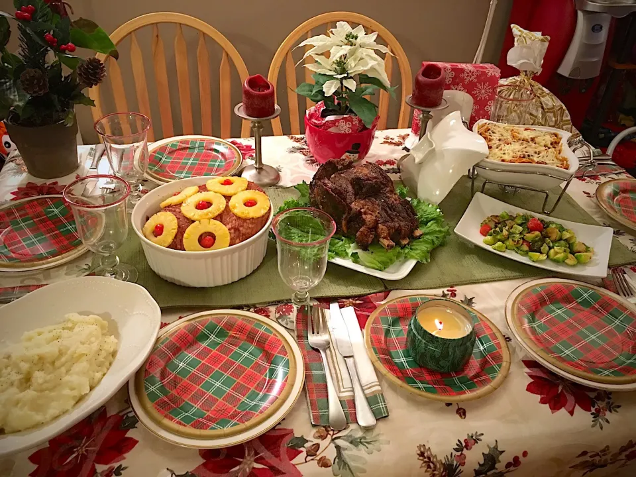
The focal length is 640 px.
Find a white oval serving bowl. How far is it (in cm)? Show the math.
Position in the image: (197, 261)
Edge pixels: (131, 217), (252, 271)
Apparent span = sqrt((252 - 131)^2 + (271 - 217)^2) = 133 px
Physical span: about 22.5 cm
Distance = focal length * physical span / apparent span = 640 * 22.5 / 133 = 108.3 cm
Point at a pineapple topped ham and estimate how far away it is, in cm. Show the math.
Position in the image: (209, 215)
Edge pixels: (143, 232), (269, 201)
Apparent span = sqrt((269 - 143)^2 + (232 - 201)^2) = 130 px
Physical span: about 22.4 cm
Distance = focal length * physical span / apparent span = 640 * 22.4 / 130 = 110.3 cm
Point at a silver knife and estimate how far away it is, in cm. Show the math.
Position in the image: (350, 365)
Edge pixels: (332, 304), (369, 426)
Apparent span = sqrt((369 - 332)^2 + (426 - 304)^2) = 127 px
Physical span: about 19.1 cm
Distance = focal length * physical span / apparent span = 640 * 19.1 / 127 = 96.3 cm
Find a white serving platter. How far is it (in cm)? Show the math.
Position in the image: (580, 229)
Edge pixels: (463, 216), (609, 257)
Apparent span = sqrt((609 - 463)^2 + (257 - 216)^2) = 152 px
Physical span: about 29.4 cm
Distance = focal length * physical span / apparent span = 640 * 29.4 / 152 = 123.8 cm
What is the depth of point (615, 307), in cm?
108.7
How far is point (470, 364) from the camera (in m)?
0.983
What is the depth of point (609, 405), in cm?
95.3
